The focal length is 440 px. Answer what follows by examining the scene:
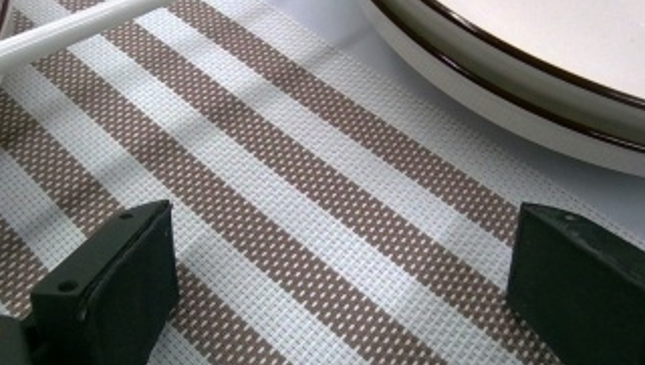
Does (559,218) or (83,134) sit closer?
(559,218)

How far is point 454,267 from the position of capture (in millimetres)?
106

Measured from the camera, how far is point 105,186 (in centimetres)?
11.2

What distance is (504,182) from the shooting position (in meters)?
0.120

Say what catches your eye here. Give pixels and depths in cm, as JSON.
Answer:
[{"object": "striped placemat", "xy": [301, 265], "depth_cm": 10.4}, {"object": "large plate", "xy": [583, 113], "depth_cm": 8.8}]

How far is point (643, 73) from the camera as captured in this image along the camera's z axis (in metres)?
0.130

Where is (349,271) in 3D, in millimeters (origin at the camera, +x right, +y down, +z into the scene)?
(6, 21, 104)

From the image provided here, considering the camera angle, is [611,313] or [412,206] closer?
[611,313]

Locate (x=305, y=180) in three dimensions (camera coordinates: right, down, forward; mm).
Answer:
(-5, 0, 116)

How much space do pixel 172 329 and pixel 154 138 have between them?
54 mm

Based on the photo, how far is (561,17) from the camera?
14.3 cm

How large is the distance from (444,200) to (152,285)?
75mm

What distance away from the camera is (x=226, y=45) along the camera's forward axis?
141 mm

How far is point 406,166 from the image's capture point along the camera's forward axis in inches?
4.75

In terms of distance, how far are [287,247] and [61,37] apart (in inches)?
2.63

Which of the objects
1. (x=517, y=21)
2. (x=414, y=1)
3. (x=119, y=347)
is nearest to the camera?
(x=119, y=347)

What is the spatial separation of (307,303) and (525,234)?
4.8 cm

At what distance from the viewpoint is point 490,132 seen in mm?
129
